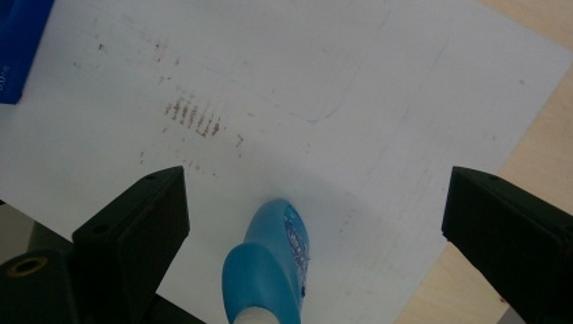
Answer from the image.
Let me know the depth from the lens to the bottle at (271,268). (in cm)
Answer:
Roughly 18.8 cm
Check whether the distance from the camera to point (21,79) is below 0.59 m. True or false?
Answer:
True
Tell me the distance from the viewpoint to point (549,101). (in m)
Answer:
Roughly 0.323 m
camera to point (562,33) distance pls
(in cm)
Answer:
Roughly 31.4 cm
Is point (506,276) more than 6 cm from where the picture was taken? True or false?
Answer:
True
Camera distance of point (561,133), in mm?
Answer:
Roughly 325 mm
